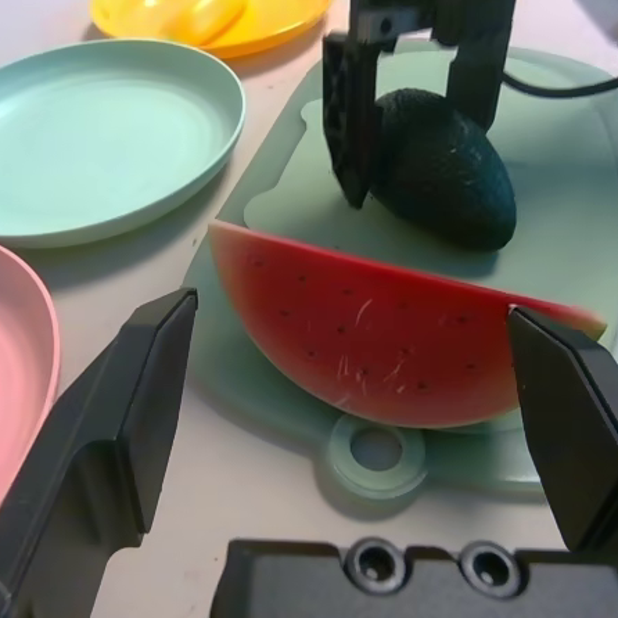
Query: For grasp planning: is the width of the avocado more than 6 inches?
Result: no
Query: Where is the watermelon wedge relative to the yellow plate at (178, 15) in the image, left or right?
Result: right
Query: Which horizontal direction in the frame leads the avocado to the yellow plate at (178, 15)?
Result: left
